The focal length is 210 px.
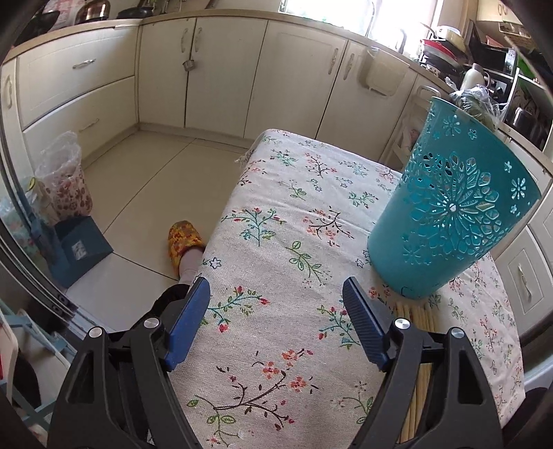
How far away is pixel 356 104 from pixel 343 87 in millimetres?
101

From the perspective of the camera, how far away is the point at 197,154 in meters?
1.016

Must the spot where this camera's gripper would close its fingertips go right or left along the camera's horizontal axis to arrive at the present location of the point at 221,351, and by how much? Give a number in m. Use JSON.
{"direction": "left", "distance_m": 0.032}

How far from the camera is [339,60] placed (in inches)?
28.18

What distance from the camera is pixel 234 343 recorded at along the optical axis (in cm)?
11.4

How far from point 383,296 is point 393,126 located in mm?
1026

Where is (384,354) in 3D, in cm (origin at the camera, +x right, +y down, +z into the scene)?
(4.1, 4.8, 6.1)

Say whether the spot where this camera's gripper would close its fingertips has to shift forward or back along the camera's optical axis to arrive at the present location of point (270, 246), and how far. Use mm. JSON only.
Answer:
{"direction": "forward", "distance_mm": 45}

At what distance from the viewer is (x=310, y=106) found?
2.972ft

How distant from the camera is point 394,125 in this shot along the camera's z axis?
86.5 centimetres

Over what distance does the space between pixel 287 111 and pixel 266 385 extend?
1.070 meters

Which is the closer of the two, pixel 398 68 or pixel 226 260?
pixel 226 260

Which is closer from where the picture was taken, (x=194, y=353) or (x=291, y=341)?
(x=194, y=353)

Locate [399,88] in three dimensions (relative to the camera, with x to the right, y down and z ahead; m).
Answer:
(0.587, -0.644, 0.729)

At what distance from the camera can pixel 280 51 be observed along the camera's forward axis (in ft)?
2.394

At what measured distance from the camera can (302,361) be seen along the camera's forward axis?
0.115m

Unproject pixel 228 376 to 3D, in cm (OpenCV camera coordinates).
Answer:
(-2.7, 8.8, 9.8)

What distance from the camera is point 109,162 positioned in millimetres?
845

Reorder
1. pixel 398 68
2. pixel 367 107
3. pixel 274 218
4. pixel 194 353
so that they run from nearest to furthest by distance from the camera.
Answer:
pixel 194 353, pixel 274 218, pixel 398 68, pixel 367 107

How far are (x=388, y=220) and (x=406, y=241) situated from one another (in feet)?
0.093

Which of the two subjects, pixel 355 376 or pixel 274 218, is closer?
pixel 355 376

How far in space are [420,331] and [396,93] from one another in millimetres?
1089

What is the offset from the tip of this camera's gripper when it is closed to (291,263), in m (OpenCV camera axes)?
(0.013, -0.004, 0.039)

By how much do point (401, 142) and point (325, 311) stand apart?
1038 mm

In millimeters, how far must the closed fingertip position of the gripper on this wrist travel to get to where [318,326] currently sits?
48

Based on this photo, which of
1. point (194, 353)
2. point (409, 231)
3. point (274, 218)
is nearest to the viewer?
point (194, 353)

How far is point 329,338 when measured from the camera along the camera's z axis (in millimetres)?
131
